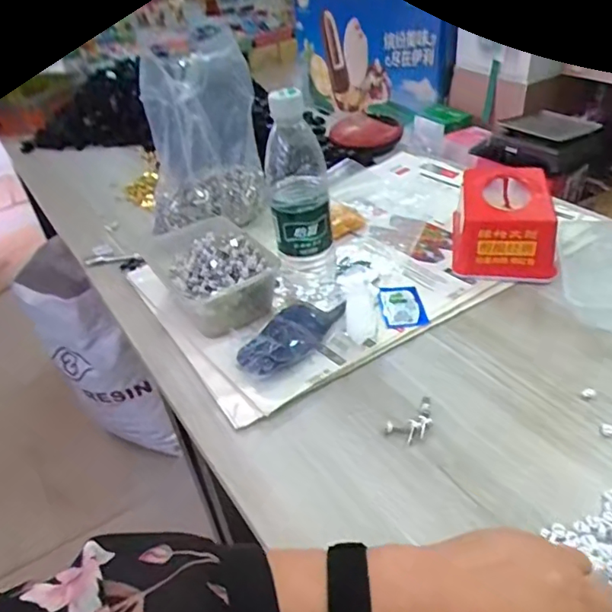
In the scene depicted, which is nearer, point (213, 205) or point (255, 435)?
point (255, 435)

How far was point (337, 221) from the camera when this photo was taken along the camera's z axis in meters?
0.691

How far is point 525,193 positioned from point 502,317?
158mm

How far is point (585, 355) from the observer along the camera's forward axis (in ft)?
1.663

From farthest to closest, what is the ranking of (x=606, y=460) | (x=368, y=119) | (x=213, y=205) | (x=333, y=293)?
(x=368, y=119), (x=213, y=205), (x=333, y=293), (x=606, y=460)

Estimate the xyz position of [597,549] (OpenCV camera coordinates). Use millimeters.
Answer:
(199, 166, 366)

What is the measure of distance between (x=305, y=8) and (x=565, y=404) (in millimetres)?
2089

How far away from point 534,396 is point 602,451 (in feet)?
0.222

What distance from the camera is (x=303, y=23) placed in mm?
2156

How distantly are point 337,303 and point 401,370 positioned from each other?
0.120m

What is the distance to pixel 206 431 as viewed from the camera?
46.4 centimetres

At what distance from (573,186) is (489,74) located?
0.484 metres

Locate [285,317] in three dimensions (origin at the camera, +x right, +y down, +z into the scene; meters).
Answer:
(-0.022, 0.012, 0.563)

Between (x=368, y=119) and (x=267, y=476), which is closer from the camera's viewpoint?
(x=267, y=476)

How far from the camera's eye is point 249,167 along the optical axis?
678 millimetres

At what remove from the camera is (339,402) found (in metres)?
0.489

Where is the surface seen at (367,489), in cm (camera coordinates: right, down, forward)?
(4.9, 14.6, 42.7)

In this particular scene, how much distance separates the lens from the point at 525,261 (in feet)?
1.920

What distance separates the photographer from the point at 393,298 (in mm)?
585

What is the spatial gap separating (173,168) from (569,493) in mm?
524

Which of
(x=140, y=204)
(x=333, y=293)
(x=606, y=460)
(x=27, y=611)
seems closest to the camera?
(x=27, y=611)

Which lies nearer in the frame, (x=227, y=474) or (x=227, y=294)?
(x=227, y=474)

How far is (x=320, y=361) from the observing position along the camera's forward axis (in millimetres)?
520
